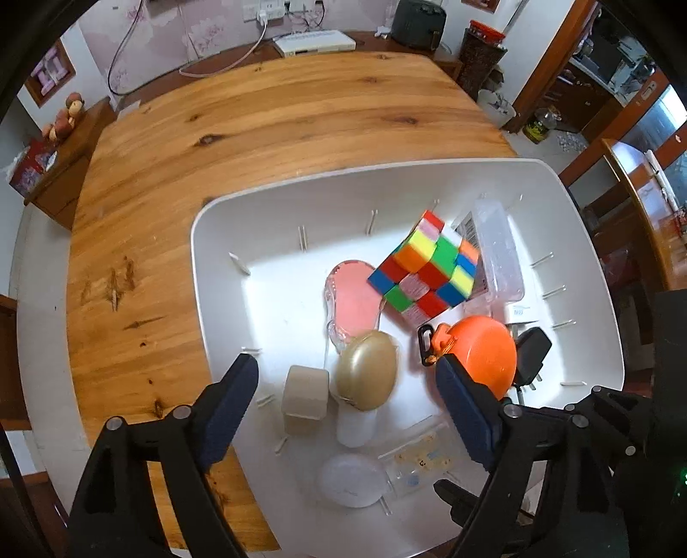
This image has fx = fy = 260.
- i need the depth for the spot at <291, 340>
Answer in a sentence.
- Looking through the camera, the spot at <291, 340> is about 7.8 in away.
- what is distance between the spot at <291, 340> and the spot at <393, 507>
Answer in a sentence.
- Between the spot at <291, 340> and the spot at <393, 507>, the distance is 6.2 in.
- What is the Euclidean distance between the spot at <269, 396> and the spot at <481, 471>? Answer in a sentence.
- The vector from the spot at <269, 396> to the spot at <481, 471> has a length of 7.3 in.
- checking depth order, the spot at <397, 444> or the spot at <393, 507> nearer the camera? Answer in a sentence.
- When the spot at <397, 444> and the spot at <393, 507> are compared by distance to the camera, the closer is the spot at <393, 507>.
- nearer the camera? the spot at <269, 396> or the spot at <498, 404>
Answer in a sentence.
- Weighing the spot at <269, 396> against the spot at <498, 404> for camera distance, the nearer is the spot at <498, 404>.
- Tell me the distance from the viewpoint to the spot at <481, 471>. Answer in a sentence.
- From the lens, the spot at <481, 471> is about 6.2 in away.
